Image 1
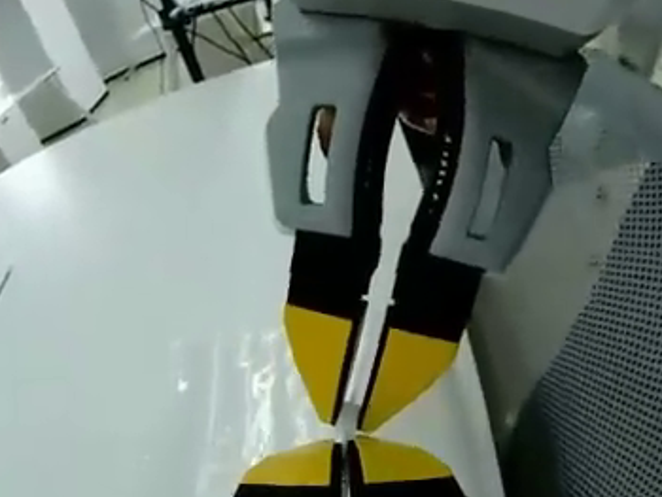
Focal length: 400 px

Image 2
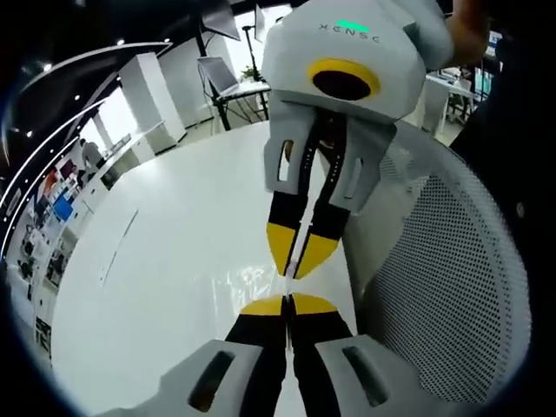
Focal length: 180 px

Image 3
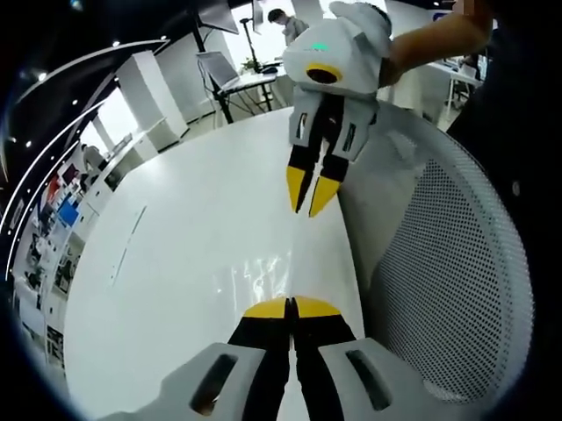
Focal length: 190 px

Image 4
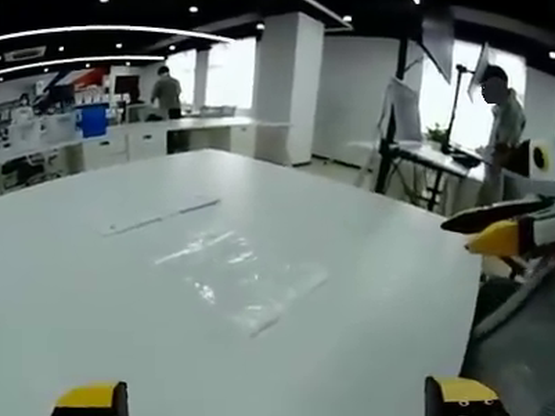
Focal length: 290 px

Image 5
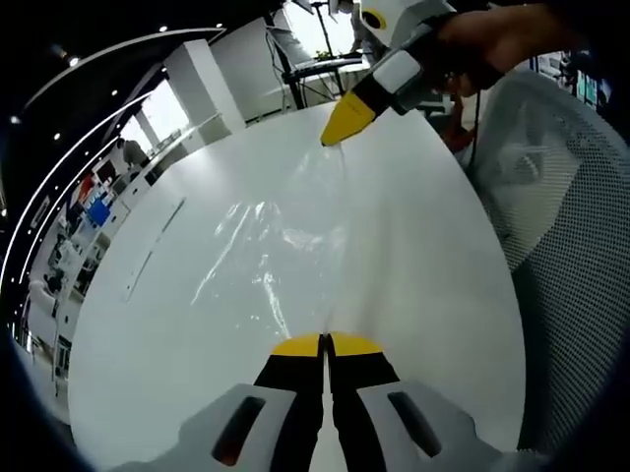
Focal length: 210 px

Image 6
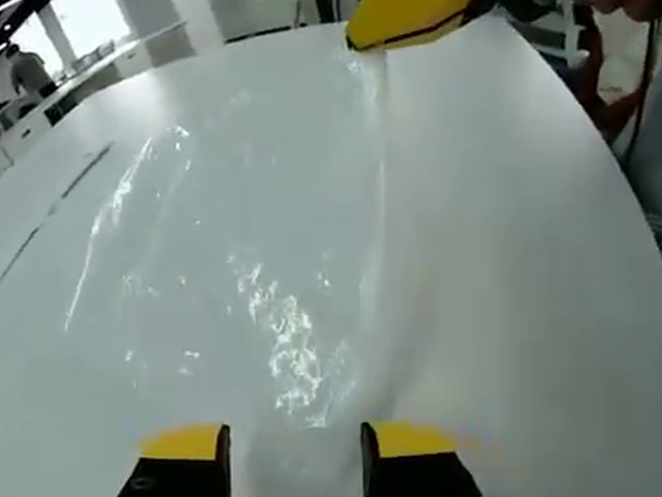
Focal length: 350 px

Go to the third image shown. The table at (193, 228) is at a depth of 35.5 cm.
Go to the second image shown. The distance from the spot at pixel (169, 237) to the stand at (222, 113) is 79.8 cm.
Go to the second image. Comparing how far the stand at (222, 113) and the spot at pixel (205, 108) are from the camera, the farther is the spot at pixel (205, 108).
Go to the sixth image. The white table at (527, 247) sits 16.5 cm from the camera.
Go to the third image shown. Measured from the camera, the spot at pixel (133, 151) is 210.0 cm away.
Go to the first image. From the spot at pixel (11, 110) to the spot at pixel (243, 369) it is 335.7 cm.
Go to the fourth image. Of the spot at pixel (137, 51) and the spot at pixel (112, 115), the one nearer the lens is the spot at pixel (112, 115).
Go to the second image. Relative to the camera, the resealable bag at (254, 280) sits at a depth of 24.5 cm.
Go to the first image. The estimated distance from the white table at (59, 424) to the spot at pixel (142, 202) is 28.5 cm.
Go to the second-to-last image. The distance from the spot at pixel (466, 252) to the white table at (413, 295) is 6.7 cm.
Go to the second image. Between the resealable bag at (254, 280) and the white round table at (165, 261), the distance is 19.6 cm.
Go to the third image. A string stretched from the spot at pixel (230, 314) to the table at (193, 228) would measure 20.6 cm.
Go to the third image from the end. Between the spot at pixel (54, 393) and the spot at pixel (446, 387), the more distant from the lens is the spot at pixel (54, 393).
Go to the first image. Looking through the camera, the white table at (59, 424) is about 26.4 cm away.
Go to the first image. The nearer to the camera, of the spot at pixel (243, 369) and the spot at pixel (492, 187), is the spot at pixel (492, 187).
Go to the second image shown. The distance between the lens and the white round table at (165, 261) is 29.7 cm.
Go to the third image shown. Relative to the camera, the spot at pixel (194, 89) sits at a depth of 344.3 cm.
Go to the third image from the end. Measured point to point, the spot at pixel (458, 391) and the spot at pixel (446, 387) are 0.7 cm apart.
